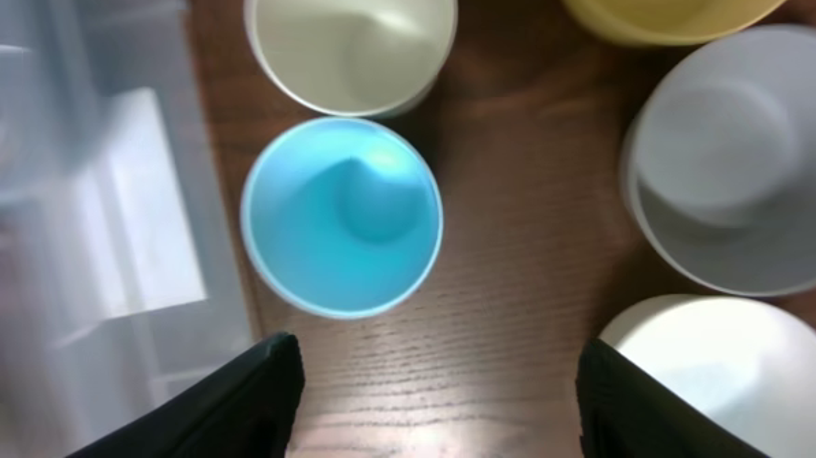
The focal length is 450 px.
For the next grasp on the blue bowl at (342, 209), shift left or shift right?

left

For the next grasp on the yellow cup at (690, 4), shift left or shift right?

right

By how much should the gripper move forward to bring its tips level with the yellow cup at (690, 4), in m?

~0.184 m

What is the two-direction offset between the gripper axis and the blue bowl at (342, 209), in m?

0.052 m left, 0.032 m down

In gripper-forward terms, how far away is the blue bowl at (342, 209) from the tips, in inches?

~6.1 in

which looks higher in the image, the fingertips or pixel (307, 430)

the fingertips

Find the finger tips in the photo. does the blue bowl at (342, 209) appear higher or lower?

higher

